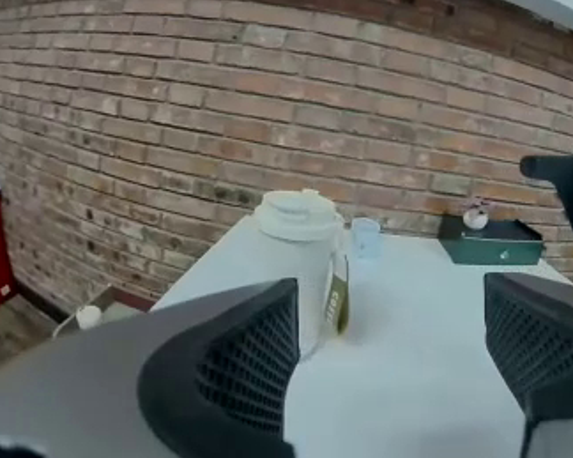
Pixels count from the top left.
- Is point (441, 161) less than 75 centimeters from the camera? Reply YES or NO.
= YES
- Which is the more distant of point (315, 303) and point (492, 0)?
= point (492, 0)
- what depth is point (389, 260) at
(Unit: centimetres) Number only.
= 56
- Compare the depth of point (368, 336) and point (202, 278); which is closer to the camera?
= point (368, 336)
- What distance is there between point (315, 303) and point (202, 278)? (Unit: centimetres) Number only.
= 25
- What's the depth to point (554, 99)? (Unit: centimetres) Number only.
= 42
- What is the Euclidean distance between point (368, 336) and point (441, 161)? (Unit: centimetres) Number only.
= 46
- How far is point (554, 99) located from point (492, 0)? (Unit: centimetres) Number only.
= 35
